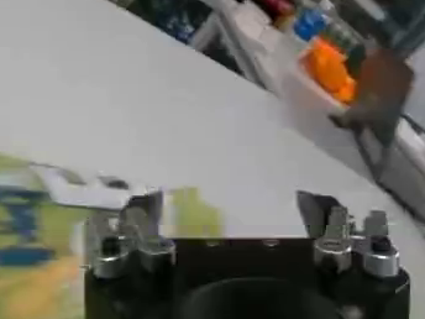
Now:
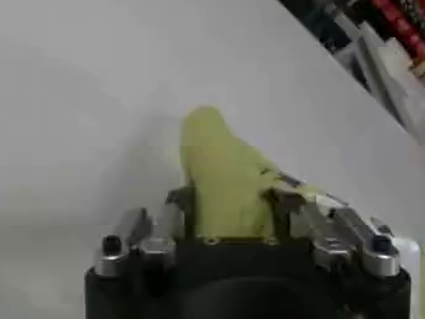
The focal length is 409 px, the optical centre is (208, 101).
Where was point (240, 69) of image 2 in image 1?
out of view
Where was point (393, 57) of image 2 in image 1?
[249, 19]
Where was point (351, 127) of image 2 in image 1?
[170, 95]
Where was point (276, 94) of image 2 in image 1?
[52, 81]
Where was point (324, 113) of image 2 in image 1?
[130, 87]
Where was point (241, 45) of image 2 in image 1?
[1, 38]
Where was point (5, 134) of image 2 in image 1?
out of view
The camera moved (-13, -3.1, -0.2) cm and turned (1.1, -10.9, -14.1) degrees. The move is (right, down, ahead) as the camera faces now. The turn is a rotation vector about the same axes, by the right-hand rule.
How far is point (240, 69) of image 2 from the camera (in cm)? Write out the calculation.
Match in image 1: out of view, so can't triangulate
Depth: about 37.2 cm
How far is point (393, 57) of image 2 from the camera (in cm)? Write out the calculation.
Match in image 1: (249, 19)
Lens distortion: small
Without the rotation = (249, 19) rotated by (-1.1, 10.9, 14.1) degrees = (348, 46)
Shift in x = 348 - 393 = -45 px
Pixels from centre = 348 - 208 = 140 px
Depth = (focal length * move right - pixels from centre * move ahead) / shift = (409 * (-13) - 140 * (-0.2)) / (-45) = (-5317 - (-28)) / (-45) = -5289 / (-45) = 117.5 cm
